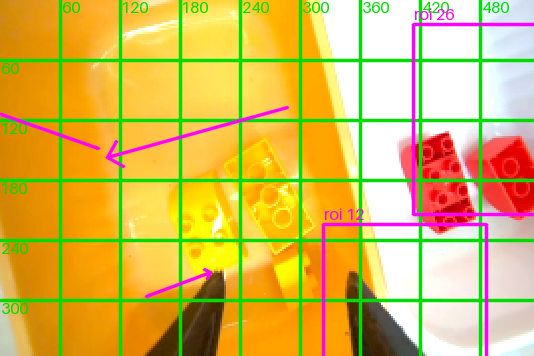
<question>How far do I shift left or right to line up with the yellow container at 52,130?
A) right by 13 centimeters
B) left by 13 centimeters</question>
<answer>B)</answer>
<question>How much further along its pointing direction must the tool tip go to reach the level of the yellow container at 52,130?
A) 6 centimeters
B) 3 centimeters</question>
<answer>A)</answer>
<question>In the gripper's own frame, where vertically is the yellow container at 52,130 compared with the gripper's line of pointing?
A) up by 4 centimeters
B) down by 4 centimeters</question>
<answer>A)</answer>
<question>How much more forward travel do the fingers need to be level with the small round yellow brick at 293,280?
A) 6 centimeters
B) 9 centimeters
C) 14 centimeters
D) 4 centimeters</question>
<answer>D)</answer>
